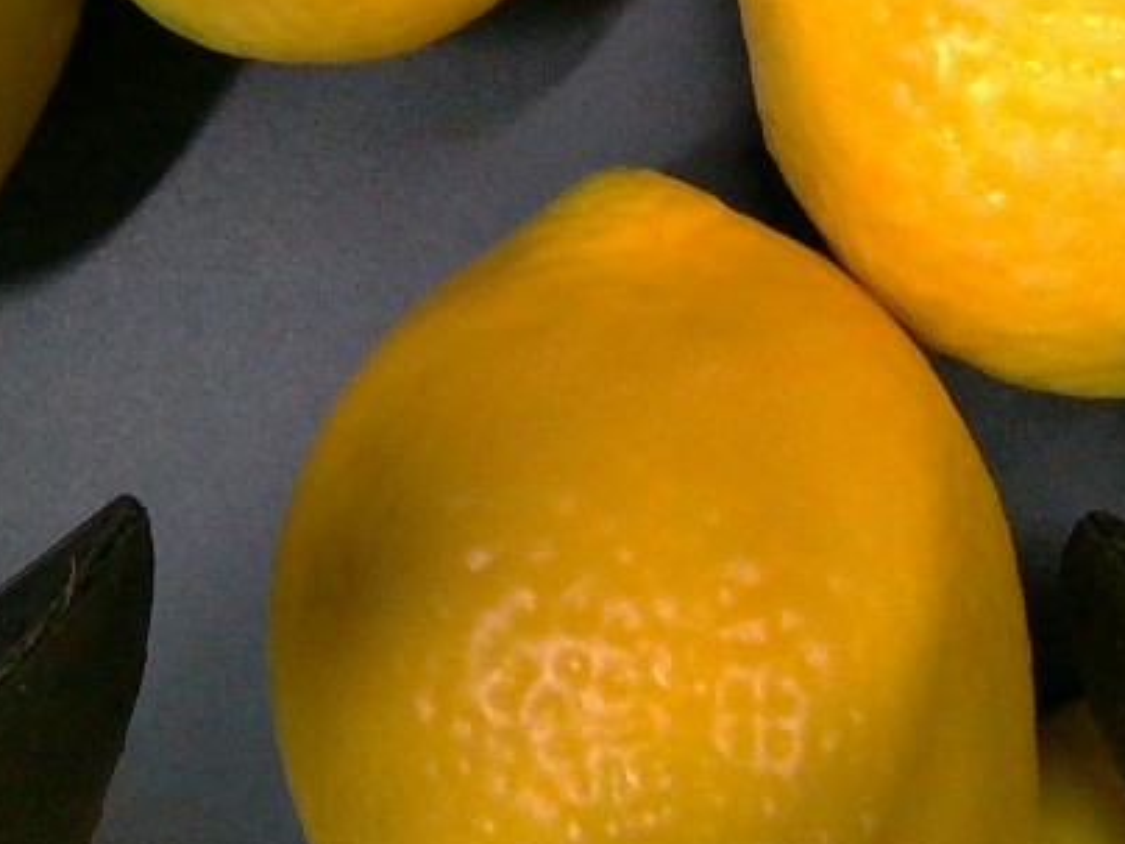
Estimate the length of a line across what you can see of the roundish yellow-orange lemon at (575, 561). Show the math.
True size ≈ 6.0 cm
Endpoints: (277, 561), (1015, 561)
Size in pixels = 1015 − 277 = 738 px
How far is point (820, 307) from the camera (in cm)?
8.4
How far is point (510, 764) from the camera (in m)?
0.072
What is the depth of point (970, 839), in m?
0.080
